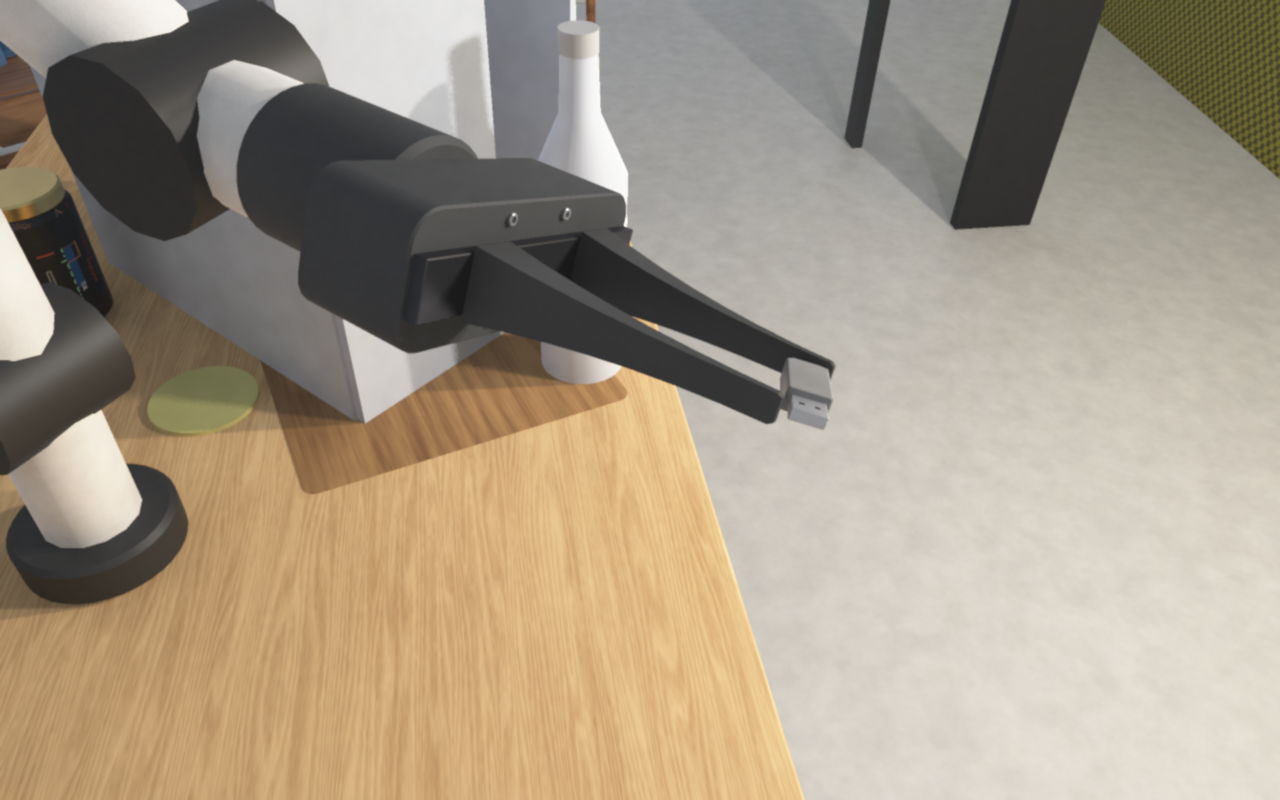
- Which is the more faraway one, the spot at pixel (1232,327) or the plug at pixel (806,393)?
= spot at pixel (1232,327)
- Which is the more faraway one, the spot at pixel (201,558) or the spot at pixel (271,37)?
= spot at pixel (201,558)
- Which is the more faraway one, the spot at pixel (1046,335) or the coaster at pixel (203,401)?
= spot at pixel (1046,335)
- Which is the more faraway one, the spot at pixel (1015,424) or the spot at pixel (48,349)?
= spot at pixel (1015,424)
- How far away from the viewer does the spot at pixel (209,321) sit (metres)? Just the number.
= 0.877
